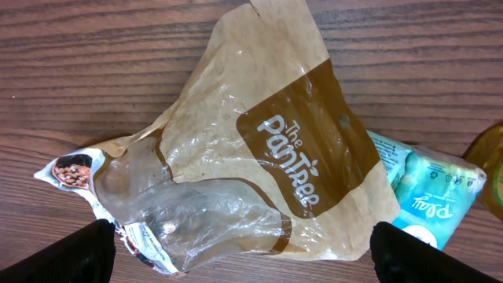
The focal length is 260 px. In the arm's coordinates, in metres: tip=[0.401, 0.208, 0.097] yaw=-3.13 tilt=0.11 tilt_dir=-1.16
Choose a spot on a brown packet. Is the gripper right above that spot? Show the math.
Brown packet: pixel (250, 174)
Where the gripper would land: (253, 177)
Gap right in the image: about -0.001 m
Gap up in the image: about 0.002 m
Image right, in the arm's axes = (cos(yaw), sin(yaw)) = (cos(-3.13), sin(-3.13)) = (-1.000, -0.012)
Image up, in the arm's axes = (-sin(yaw), cos(yaw)) = (0.012, -1.000)
Move = gap right * image right + gap up * image up = -0.001 * (-1.000, -0.012) + 0.002 * (0.012, -1.000) = (0.001, -0.002) m
New position = tip + move = (0.401, 0.208) + (0.001, -0.002) = (0.402, 0.206) m
Distance to move = sqrt(0.001^2 + (-0.002)^2) = 0.002 m
Lined up (within 0.02 m)? 0.002 < 0.02, so yes
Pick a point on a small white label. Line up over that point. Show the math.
Small white label: pixel (142, 239)
Where the gripper would land: (253, 177)
Gap right in the image: about -0.082 m
Gap up in the image: about -0.066 m
Image right, in the arm's axes = (cos(yaw), sin(yaw)) = (cos(-3.13), sin(-3.13)) = (-1.000, -0.012)
Image up, in the arm's axes = (-sin(yaw), cos(yaw)) = (0.012, -1.000)
Move = gap right * image right + gap up * image up = -0.082 * (-1.000, -0.012) + (-0.066) * (0.012, -1.000) = (0.081, 0.067) m
New position = tip + move = (0.401, 0.208) + (0.081, 0.067) = (0.482, 0.275) m
Distance to move = sqrt(0.081^2 + 0.067^2) = 0.105 m
Lined up already (within 0.02 m)? 0.105 >= 0.02, so no
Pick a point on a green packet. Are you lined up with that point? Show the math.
Green packet: pixel (437, 181)
Where the gripper would land: (253, 177)
Gap right in the image: about 0.116 m
Gap up in the image: about -0.012 m
Image right, in the arm's axes = (cos(yaw), sin(yaw)) = (cos(-3.13), sin(-3.13)) = (-1.000, -0.012)
Image up, in the arm's axes = (-sin(yaw), cos(yaw)) = (0.012, -1.000)
Move = gap right * image right + gap up * image up = 0.116 * (-1.000, -0.012) + (-0.012) * (0.012, -1.000) = (-0.116, 0.011) m
New position = tip + move = (0.401, 0.208) + (-0.116, 0.011) = (0.285, 0.219) m
Distance to move = sqrt((-0.116)^2 + 0.011^2) = 0.117 m
Lined up (within 0.02 m)? 0.117 >= 0.02, so no
